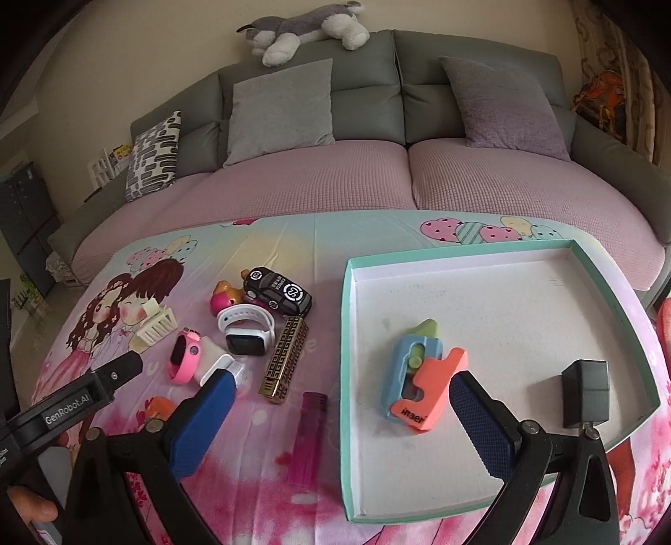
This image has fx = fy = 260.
[request] If the purple lighter at 308,439 stays put and the orange-and-blue toy at 419,377 is nudged so they separate, which way is the orange-and-blue toy at 419,377 nudged, right or left, as the camera sees it?
[reply] Right
[request] If the orange-and-blue toy at 419,377 and the gold patterned lighter at 287,356 swapped places, would the orange-and-blue toy at 419,377 end up farther left in the picture?
[reply] Yes
[request] If you had to point to where the pink round toy at 224,300 isn't, would you point left or right of centre?
[reply] Right
